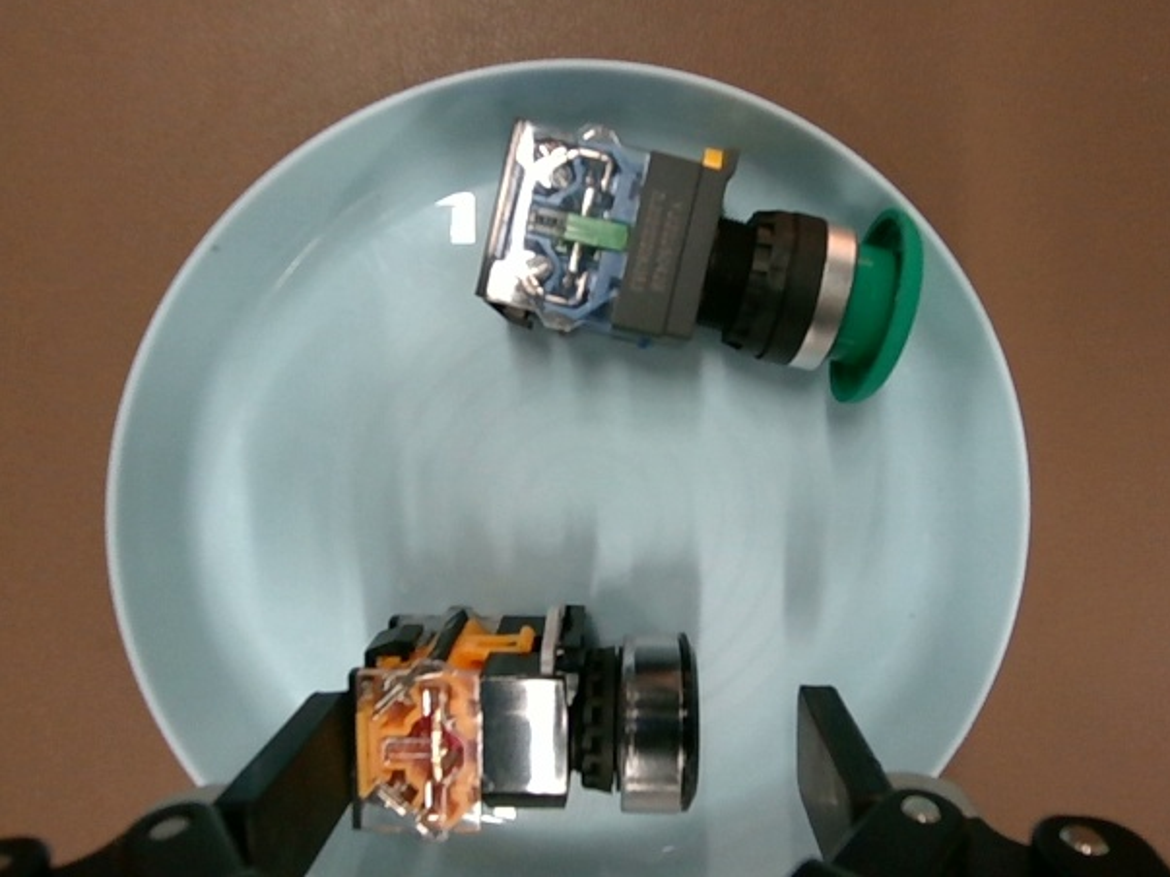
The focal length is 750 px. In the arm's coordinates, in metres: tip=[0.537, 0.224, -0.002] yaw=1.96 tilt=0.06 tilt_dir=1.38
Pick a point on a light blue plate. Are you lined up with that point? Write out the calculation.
Light blue plate: at (346, 451)
Where the gripper would land: (579, 704)
Error right in the picture ≈ -0.049 m
Error up in the picture ≈ 0.057 m
Picture right, in the arm's axes = (cos(yaw), sin(yaw)) = (cos(1.96), sin(1.96)) = (-0.379, 0.925)
Picture up, in the arm's axes = (-sin(yaw), cos(yaw)) = (-0.925, -0.379)
Move = error right × picture right + error up × picture up = -0.049 × (-0.379, 0.925) + 0.057 × (-0.925, -0.379) = (-0.034, -0.067) m
New position = tip + move = (0.537, 0.224) + (-0.034, -0.067) = (0.503, 0.157) m
Length of the move = √((-0.034)² + (-0.067)²) = 0.075 m
Lined up (within 0.02 m)? 0.075 ≥ 0.02, so no
